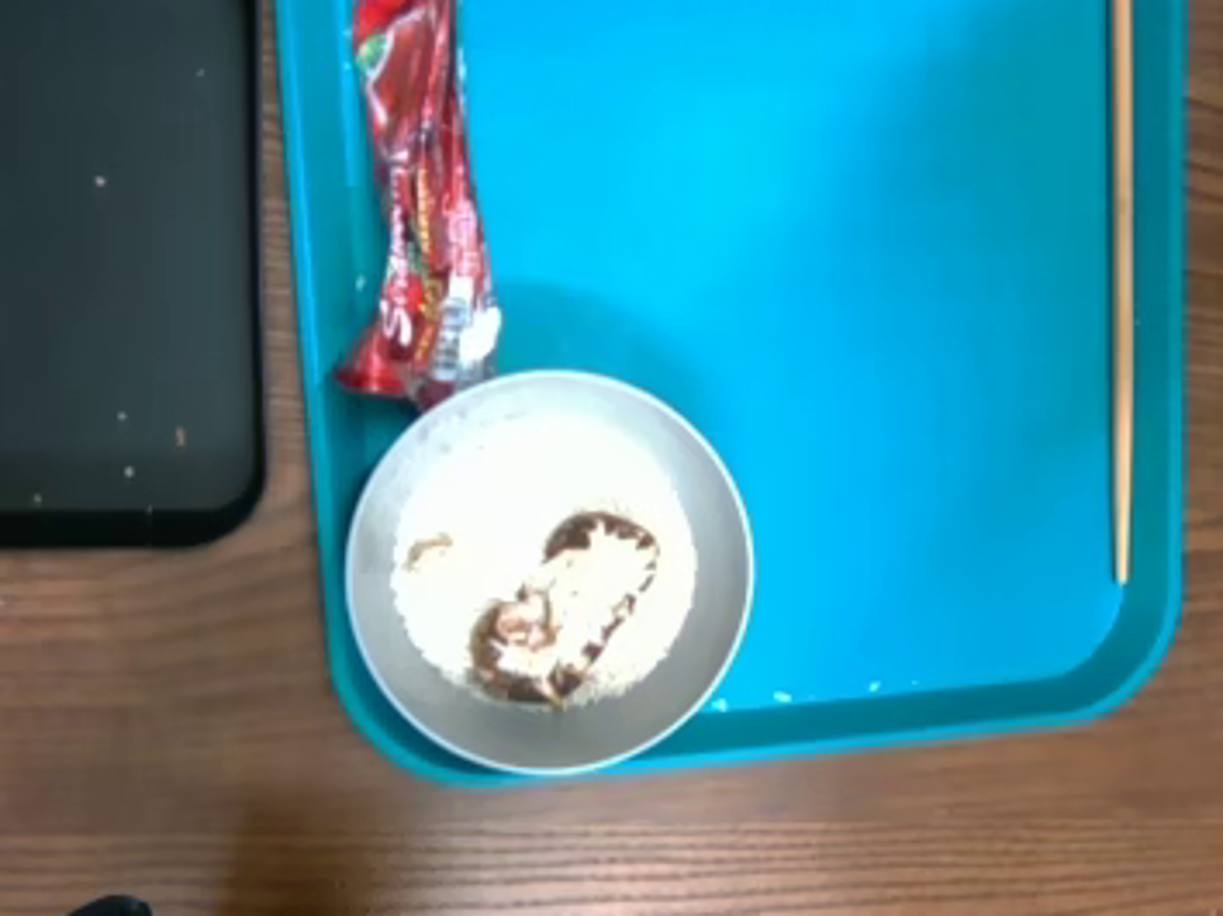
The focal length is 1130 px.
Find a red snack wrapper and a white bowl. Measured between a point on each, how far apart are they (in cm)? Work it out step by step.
Red snack wrapper: pixel (423, 350), depth ≈ 32.8 cm
White bowl: pixel (502, 734), depth ≈ 34.6 cm
Difference in the image plane ≈ 11.7 cm
Depth difference = 34.6 - 32.8 = 1.8 cm
Straight-line distance = √(difference in the image plane² + depth difference²) = √(11.7² + 1.8²) = 11.8 cm
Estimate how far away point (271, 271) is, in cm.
34.7
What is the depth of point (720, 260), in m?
0.38
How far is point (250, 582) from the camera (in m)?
0.36
